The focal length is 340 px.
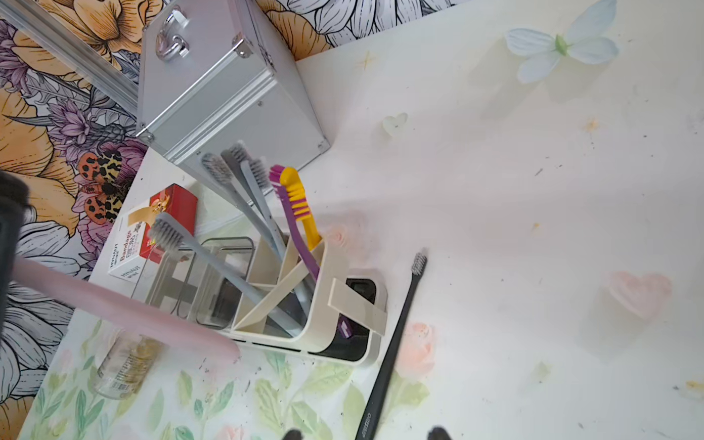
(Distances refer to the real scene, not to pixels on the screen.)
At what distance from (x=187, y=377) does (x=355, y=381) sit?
23.8 cm

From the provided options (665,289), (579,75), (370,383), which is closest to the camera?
(665,289)

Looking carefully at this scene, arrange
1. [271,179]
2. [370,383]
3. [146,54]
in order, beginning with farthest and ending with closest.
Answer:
[146,54], [370,383], [271,179]

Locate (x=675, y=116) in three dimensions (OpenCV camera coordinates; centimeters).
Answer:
(27.3, -8.1, 28.5)

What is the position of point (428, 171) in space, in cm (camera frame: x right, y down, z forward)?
(8.6, -4.9, 38.2)

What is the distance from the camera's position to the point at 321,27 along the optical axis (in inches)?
22.51

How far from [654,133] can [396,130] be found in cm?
25.2

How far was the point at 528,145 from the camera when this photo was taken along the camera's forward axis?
33.8 cm

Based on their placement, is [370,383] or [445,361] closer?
[445,361]

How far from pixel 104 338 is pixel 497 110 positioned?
646mm

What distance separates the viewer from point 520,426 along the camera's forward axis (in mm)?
238

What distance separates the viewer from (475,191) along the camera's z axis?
343 millimetres

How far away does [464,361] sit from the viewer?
27.6 centimetres

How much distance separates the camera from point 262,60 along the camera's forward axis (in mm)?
370

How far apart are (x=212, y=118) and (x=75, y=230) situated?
511 millimetres

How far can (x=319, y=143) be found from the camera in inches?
18.36

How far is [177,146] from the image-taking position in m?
0.405

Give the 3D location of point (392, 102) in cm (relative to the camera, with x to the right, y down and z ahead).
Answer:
(5.4, -14.1, 45.7)

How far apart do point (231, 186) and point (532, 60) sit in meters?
0.344

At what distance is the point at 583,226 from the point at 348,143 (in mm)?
288

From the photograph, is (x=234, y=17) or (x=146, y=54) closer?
(x=234, y=17)

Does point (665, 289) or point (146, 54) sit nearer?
point (665, 289)

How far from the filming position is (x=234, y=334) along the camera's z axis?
0.256 metres
